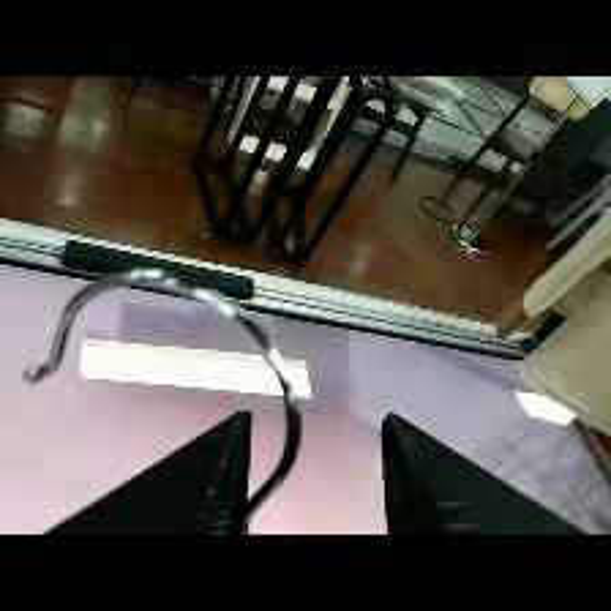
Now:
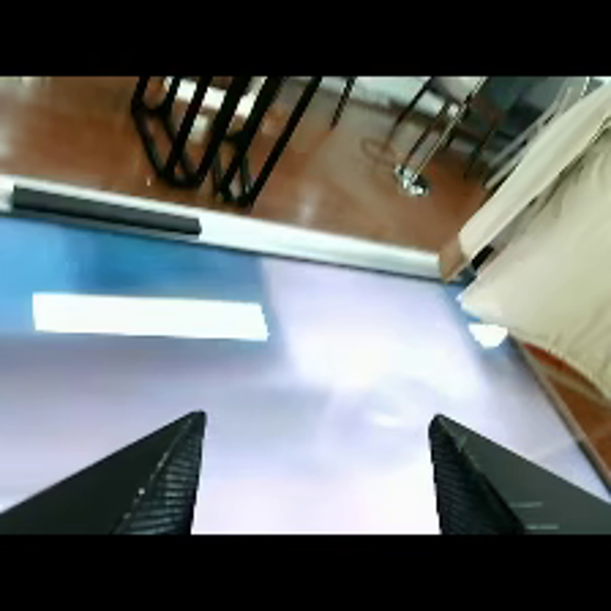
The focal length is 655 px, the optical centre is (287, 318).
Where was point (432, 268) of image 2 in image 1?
[494, 337]
